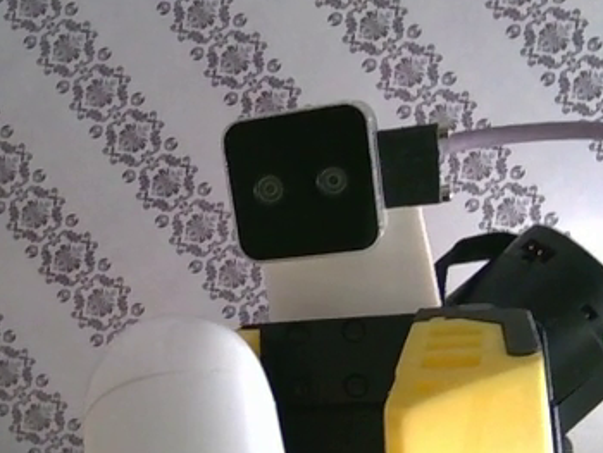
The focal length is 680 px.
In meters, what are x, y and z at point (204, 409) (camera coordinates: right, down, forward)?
(-0.009, 0.018, 0.064)

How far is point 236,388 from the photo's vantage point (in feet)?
0.22

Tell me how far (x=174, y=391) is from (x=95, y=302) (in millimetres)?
674

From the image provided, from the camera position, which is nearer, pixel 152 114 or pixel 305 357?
pixel 305 357

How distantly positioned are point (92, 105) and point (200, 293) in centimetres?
23.0

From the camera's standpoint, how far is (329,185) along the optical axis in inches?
7.60

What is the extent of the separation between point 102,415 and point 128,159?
2.203ft

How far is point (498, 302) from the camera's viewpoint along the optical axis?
0.842 feet

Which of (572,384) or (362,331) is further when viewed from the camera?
(572,384)

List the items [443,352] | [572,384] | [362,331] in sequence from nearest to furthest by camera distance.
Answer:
[443,352] < [362,331] < [572,384]

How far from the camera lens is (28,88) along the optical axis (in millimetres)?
707

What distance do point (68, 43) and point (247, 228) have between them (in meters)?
0.59

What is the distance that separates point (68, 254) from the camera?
2.305 feet

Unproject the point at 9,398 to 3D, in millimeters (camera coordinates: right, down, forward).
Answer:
(-317, 187, 691)

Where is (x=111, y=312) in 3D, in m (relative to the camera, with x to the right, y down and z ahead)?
(-0.203, 0.092, 0.703)

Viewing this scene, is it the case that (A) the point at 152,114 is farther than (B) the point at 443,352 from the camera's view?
Yes

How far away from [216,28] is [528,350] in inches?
25.26

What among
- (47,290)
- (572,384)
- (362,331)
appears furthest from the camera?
(47,290)

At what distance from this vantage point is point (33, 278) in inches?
27.52

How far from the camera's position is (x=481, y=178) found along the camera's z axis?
73.7 centimetres

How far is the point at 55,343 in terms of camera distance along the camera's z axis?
0.70 metres

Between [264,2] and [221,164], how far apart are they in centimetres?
17.1

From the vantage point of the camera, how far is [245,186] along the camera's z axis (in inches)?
7.72
